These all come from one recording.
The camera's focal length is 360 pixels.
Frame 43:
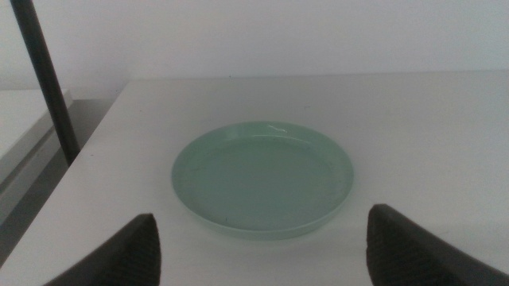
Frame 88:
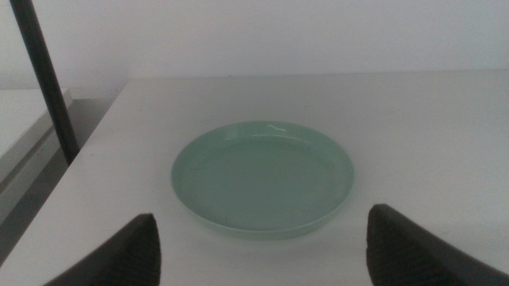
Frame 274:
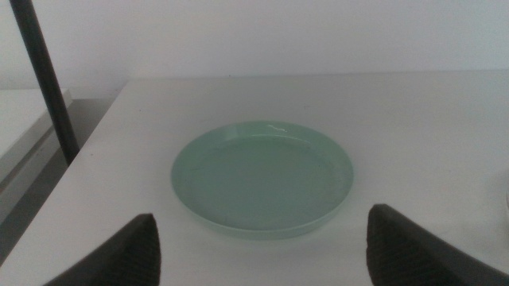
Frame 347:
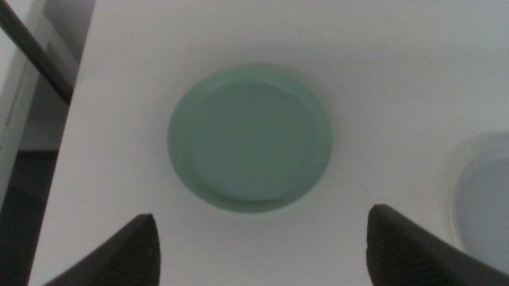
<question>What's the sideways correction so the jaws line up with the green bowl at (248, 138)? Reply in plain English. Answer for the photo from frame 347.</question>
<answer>Centering the tool tip on the green bowl at (248, 138) calls for a sideways translation of 10 mm left.</answer>
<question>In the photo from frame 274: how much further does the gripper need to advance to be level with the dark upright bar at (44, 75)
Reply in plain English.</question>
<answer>Only counting the approach direction, the dark upright bar at (44, 75) is forward of the fingertip plane by 288 mm.</answer>
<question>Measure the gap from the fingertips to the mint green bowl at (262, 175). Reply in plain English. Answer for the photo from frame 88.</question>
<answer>Measured from the fingertips, the mint green bowl at (262, 175) is 269 mm away.</answer>
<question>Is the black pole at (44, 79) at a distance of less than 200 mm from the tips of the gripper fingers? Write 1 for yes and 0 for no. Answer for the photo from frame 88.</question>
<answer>0</answer>
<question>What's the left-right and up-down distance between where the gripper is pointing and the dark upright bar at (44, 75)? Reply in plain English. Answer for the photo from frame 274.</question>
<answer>The planar move that aligns the end effector with the dark upright bar at (44, 75) is 229 mm left and 1 mm up.</answer>
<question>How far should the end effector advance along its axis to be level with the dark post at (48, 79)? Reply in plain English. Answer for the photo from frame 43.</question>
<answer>The gripper's remaining advance to be level with the dark post at (48, 79) is 291 mm.</answer>
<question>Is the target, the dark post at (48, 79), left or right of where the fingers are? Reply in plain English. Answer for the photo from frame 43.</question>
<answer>Aligning the TCP with the dark post at (48, 79) requires a shift to the left.</answer>
